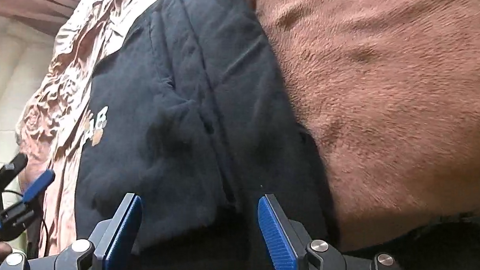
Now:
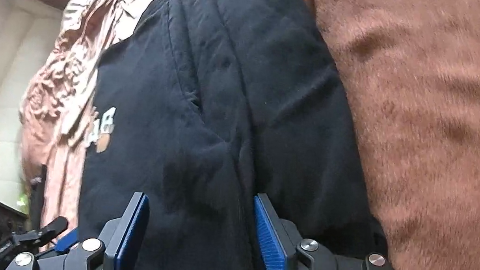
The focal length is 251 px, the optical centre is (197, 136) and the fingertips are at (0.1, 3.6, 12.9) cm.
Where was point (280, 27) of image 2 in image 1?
[228, 17]
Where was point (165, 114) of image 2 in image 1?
[147, 96]
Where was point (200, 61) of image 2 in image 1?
[173, 55]
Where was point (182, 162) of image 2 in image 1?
[160, 119]
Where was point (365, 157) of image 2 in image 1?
[291, 89]
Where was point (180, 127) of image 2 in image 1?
[158, 99]
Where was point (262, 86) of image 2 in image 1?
[215, 59]
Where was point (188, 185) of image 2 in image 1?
[164, 133]
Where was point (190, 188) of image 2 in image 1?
[165, 135]
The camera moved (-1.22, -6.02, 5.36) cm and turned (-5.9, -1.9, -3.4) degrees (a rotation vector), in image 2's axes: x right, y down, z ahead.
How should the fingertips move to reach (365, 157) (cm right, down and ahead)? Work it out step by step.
Match in image 1: (291, 89)
Lens distortion: too large to triangulate
Depth by eye ~ 11.9 cm
Right of the camera ~ 9.6 cm
Down from the camera ~ 1.2 cm
Offset = (right, down, depth) - fingertips = (9.6, 1.2, 11.9) - (0.1, 3.6, 12.9) = (9.5, -2.4, -1.0) cm
Between the fingers? no
